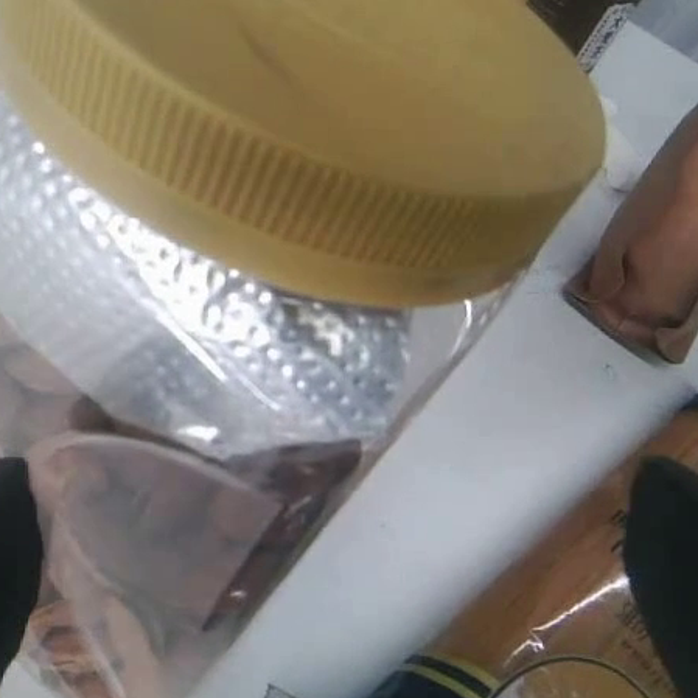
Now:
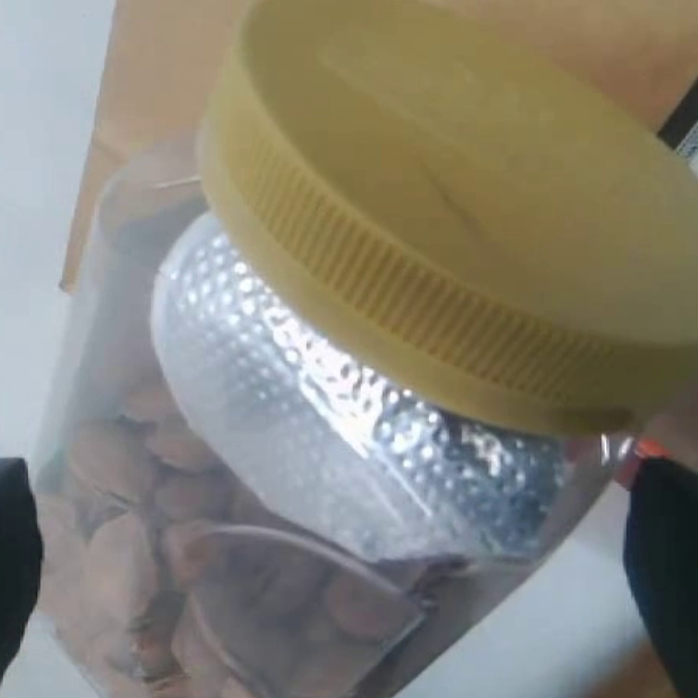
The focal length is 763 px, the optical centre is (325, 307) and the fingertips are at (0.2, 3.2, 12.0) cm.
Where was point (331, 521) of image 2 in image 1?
[172, 420]
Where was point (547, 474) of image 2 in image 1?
[393, 350]
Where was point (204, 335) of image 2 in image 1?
[8, 227]
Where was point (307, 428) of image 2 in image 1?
[130, 320]
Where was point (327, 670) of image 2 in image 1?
[206, 579]
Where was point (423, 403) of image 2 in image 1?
[253, 283]
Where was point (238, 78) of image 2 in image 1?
out of view
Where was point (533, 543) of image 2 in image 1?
[381, 421]
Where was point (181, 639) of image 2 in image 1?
[57, 564]
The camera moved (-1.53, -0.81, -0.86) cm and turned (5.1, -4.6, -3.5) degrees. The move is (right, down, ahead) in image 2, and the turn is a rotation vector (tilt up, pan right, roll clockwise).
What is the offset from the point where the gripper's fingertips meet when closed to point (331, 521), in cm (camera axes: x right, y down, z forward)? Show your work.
Same point in image 1: (172, 420)
Lens distortion: small
Without the rotation = (172, 420) rotated by (-5.1, 4.6, 3.5) degrees = (224, 481)
Parallax in x = 224 − 331 = -107 px
Pixels from centre = 224 − 325 = -101 px
Depth = (focal length × move right − pixels from centre × move ahead) / parallax = (763 × (-1.53) − (-101) × (-0.86)) / (-107) = (-1167.39 − 86.86) / (-107) = -1254.25 / (-107) = 11.7 cm
Right of the camera = (x − centre x) × depth / focal length = (331 − 325) × 11.7 / 763 = 0.1 cm
Down from the camera = (y − centre y) × depth / focal length = (521 − 307) × 11.7 / 763 = 3.3 cm
From the fingertips = (right, down, depth) − fingertips = (0.1, 3.3, 11.7) − (0.2, 3.2, 12.0) = (-0.1, 0.1, -0.3) cm
Between the fingers? yes
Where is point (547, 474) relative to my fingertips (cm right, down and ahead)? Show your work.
Same point in image 1: (393, 350)
Lens distortion: small
Without the rotation = (393, 350) rotated by (-5.1, 4.6, 3.5) degrees = (451, 426)
Parallax in x = 451 − 547 = -96 px
Pixels from centre = 451 − 325 = 126 px
Depth = (focal length × move right − pixels from centre × move ahead) / parallax = (763 × (-1.53) − 126 × (-0.86)) / (-96) = (-1167.39 − (-108.36)) / (-96) = -1059.03 / (-96) = 11.0 cm
Right of the camera = (x − centre x) × depth / focal length = (547 − 325) × 11.0 / 763 = 3.2 cm
Down from the camera = (y − centre y) × depth / focal length = (474 − 307) × 11.0 / 763 = 2.4 cm
From the fingertips = (right, down, depth) − fingertips = (3.2, 2.4, 11.0) − (0.2, 3.2, 12.0) = (3.0, -0.8, -1.0) cm
Between the fingers? maybe
